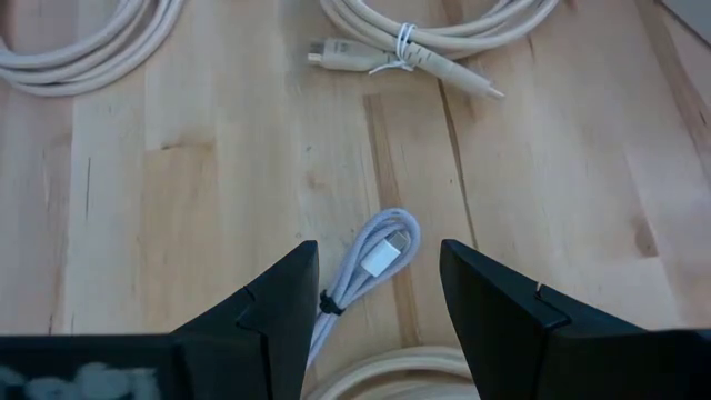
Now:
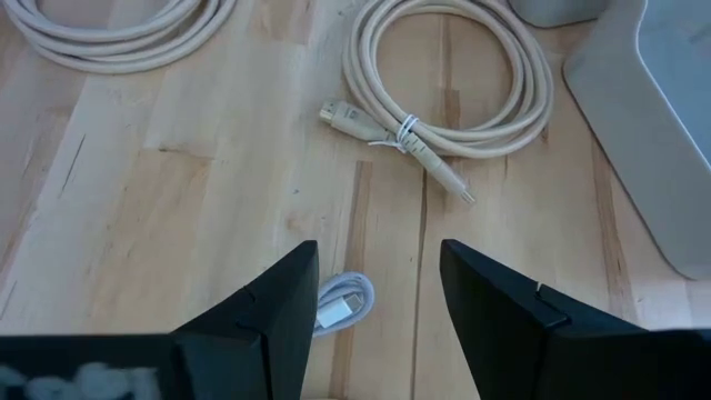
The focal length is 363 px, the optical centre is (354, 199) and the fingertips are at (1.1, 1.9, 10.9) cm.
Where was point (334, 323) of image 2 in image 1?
[385, 269]
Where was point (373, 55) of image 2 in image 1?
out of view
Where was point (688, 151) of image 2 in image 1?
out of view
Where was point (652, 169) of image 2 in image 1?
out of view
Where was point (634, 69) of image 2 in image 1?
out of view
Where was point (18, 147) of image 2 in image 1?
[35, 187]
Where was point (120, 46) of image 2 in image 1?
[95, 56]
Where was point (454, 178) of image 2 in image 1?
[474, 76]
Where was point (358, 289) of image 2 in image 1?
[400, 226]
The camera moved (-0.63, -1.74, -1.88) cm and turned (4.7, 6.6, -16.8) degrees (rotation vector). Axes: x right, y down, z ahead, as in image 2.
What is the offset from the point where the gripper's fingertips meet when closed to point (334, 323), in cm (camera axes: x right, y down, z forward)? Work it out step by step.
In image 1: (385, 269)
Lens distortion: small
With the camera's turn undone = (385, 269) rotated by (-4.7, -6.6, 16.8) degrees = (318, 300)
Parallax in y = 300 − 323 = -23 px
Pixels from centre = 300 − 199 = 101 px
Depth = (focal length × move down − pixels from centre × move ahead) ÷ parallax = (363 × (-1.74) − 101 × (-1.88)) ÷ (-23) = (-631.62 − (-189.88)) ÷ (-23) = -441.74 ÷ (-23) = 19.2 cm
Right of the camera = (x − centre x) × depth ÷ focal length = (334 − 354) × 19.2 ÷ 363 = -1.1 cm
Down from the camera = (y − centre y) × depth ÷ focal length = (323 − 199) × 19.2 ÷ 363 = 6.6 cm
From the fingertips = (right, down, depth) − fingertips = (-1.1, 6.6, 19.2) − (1.1, 1.9, 10.9) = (-2.2, 4.7, 8.3) cm
Between the fingers? no
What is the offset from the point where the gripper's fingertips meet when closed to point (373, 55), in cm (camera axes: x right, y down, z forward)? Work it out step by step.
In image 1: out of view, so can't triangulate
Depth ≈ 23.7 cm
Right of the camera = (x − centre x) × depth ÷ focal length = (373 − 354) × 23.7 ÷ 363 = 1.2 cm
Down from the camera = (y − centre y) × depth ÷ focal length = (55 − 199) × 23.7 ÷ 363 = -9.4 cm
From the fingertips = (right, down, depth) − fingertips = (1.2, -9.4, 23.7) − (1.1, 1.9, 10.9) = (0.1, -11.3, 12.8) cm
Between the fingers? no
